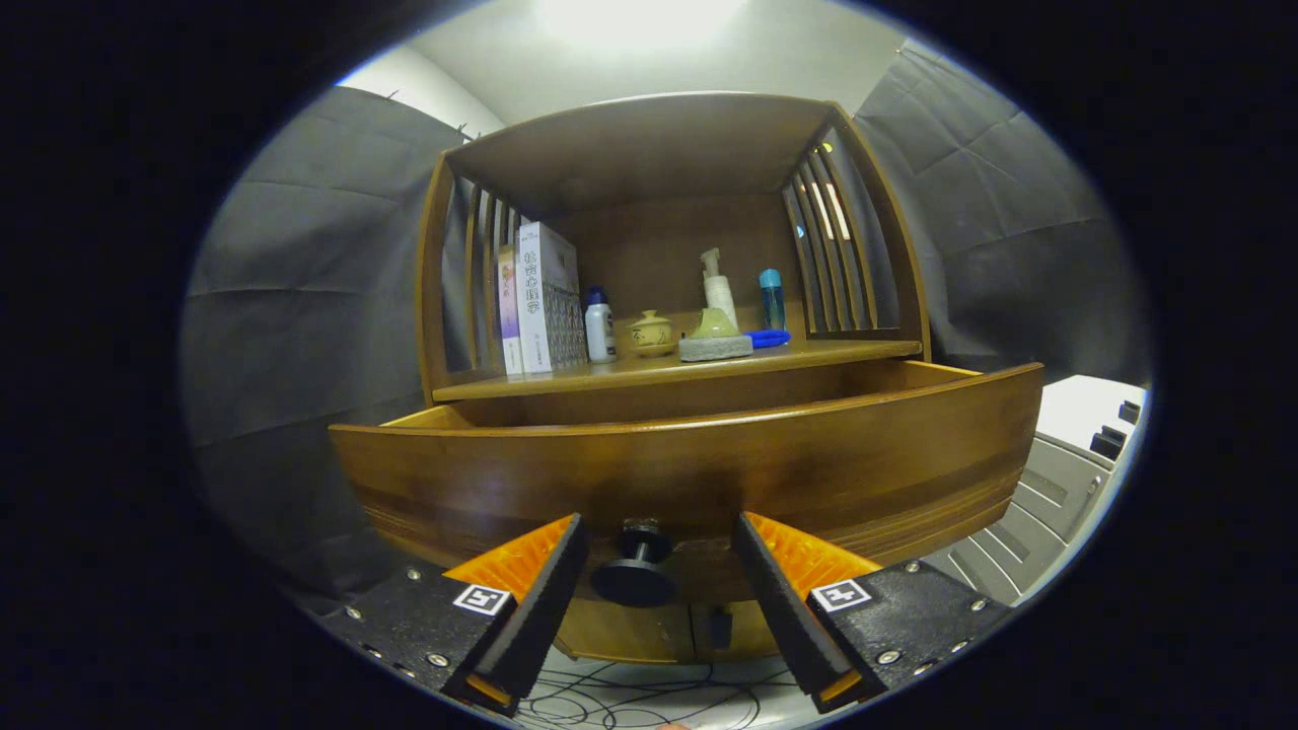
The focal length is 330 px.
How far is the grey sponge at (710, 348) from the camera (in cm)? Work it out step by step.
Actual size ≈ 7.2 cm
Opposite edges: (680, 350), (753, 347)
Size in pixels = sqrt((753 - 680)^2 + (350 - 347)^2) = 73 px
Distance from the camera = focal length * actual size / size in pixels = 330 * 7.2 / 73 = 32.5 cm
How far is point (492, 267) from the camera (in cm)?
45.5
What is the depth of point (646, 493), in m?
0.141
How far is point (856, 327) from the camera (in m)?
0.393
